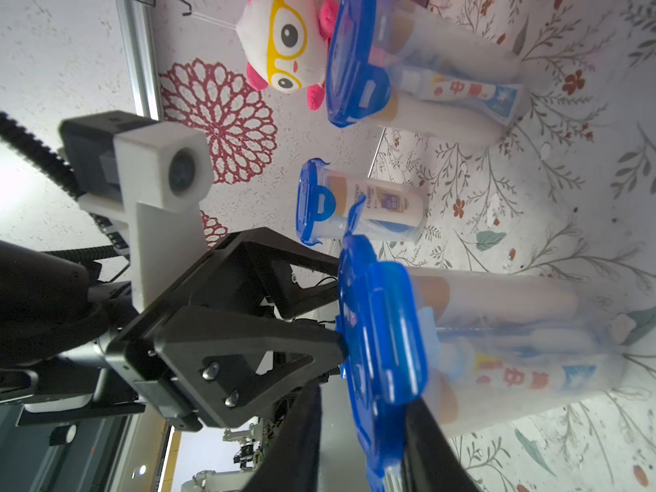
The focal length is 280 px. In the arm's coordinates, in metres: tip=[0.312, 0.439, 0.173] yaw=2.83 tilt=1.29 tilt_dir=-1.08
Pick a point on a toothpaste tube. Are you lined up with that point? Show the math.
Toothpaste tube: at (536, 374)
Going straight down, the gripper lands at: (535, 381)
Gap right in the image: about -0.002 m
Gap up in the image: about 0.002 m
Image right, in the arm's axes = (cos(yaw), sin(yaw)) = (cos(2.83), sin(2.83)) = (-0.952, 0.307)
Image up, in the arm's axes = (-sin(yaw), cos(yaw)) = (-0.307, -0.952)
Move = gap right * image right + gap up * image up = -0.002 * (-0.952, 0.307) + 0.002 * (-0.307, -0.952) = (0.001, -0.003) m
Target = tip + move = (0.312, 0.439) + (0.001, -0.003) = (0.313, 0.436) m
Length of the move = sqrt(0.001^2 + (-0.003)^2) = 0.003 m
Lined up (within 0.02 m)? 0.003 < 0.02, so yes
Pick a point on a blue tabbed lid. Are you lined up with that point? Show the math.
Blue tabbed lid: at (379, 341)
Going straight down, the gripper lands at: (535, 381)
Gap right in the image: about 0.015 m, ignoring height (the point only appears left of the landing spot because of the viewpoint)
Gap up in the image: about 0.018 m
Image right, in the arm's axes = (cos(yaw), sin(yaw)) = (cos(2.83), sin(2.83)) = (-0.952, 0.307)
Image up, in the arm's axes = (-sin(yaw), cos(yaw)) = (-0.307, -0.952)
Move = gap right * image right + gap up * image up = 0.015 * (-0.952, 0.307) + 0.018 * (-0.307, -0.952) = (-0.020, -0.013) m
Target = tip + move = (0.312, 0.439) + (-0.020, -0.013) = (0.292, 0.426) m
Length of the move = sqrt((-0.020)^2 + (-0.013)^2) = 0.024 m
Lined up (within 0.02 m)? 0.024 >= 0.02, so no
